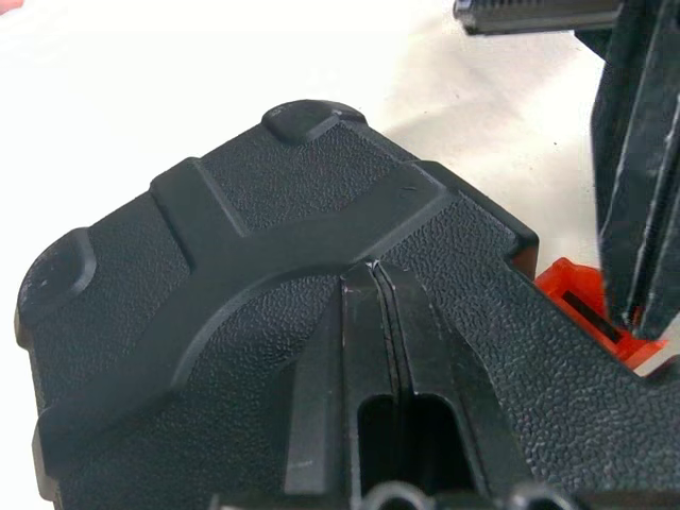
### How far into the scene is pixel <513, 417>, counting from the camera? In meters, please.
0.079

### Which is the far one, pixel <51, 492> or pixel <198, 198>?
pixel <198, 198>

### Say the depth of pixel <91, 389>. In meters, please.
0.101

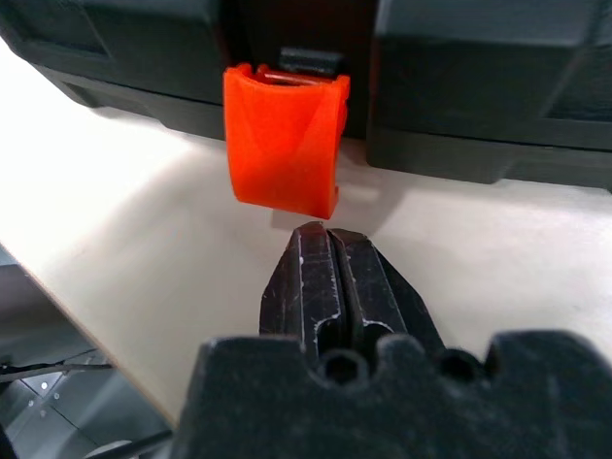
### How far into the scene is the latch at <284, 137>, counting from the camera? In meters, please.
0.083

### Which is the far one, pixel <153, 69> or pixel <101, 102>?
pixel <101, 102>

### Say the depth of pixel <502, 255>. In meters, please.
0.100

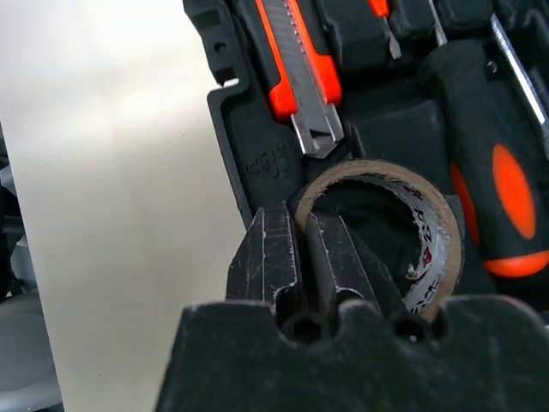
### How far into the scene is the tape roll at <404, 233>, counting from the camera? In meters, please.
0.118

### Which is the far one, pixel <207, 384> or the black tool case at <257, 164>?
black tool case at <257, 164>

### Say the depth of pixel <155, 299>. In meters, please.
0.137

